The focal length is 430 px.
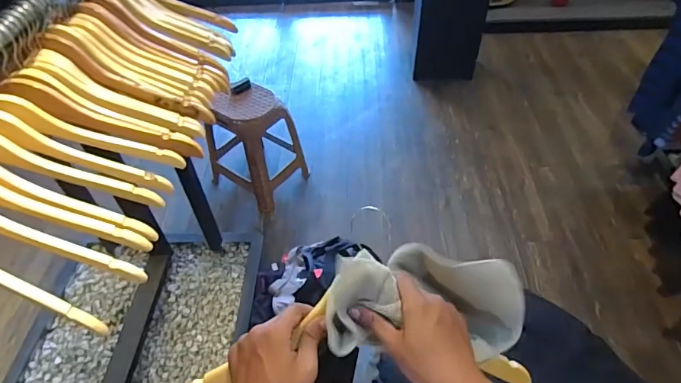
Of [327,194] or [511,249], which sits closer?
[511,249]

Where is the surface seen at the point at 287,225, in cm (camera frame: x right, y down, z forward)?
(-23.5, 15.1, 191.8)

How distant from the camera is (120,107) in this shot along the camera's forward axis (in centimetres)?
69.9

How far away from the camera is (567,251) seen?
1.807 m

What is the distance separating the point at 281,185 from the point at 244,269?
507 millimetres

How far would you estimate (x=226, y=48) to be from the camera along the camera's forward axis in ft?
3.046

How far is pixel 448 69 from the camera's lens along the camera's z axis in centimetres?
256.8

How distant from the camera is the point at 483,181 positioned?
2092 millimetres

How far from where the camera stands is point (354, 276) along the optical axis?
1.463 feet

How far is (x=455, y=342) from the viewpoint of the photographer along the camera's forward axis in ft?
1.433

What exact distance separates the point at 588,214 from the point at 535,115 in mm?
694

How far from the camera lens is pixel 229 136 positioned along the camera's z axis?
201.3 centimetres

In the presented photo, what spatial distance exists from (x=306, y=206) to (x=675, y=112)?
1.487m

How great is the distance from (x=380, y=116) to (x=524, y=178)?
2.714ft

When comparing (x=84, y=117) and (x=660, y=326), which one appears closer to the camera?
(x=84, y=117)

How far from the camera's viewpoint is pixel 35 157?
0.594m

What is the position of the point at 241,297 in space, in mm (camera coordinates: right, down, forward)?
(-368, 397, 1611)

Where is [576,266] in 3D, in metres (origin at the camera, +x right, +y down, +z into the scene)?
(0.960, 0.305, 1.758)

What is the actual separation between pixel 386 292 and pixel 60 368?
1.489 m

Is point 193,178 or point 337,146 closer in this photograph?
point 193,178

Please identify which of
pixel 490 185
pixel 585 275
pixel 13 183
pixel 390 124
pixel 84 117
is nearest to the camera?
pixel 13 183

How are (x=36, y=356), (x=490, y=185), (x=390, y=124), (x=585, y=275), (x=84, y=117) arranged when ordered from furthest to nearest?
(x=390, y=124) > (x=490, y=185) > (x=585, y=275) > (x=36, y=356) > (x=84, y=117)

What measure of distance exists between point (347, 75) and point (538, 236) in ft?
4.919
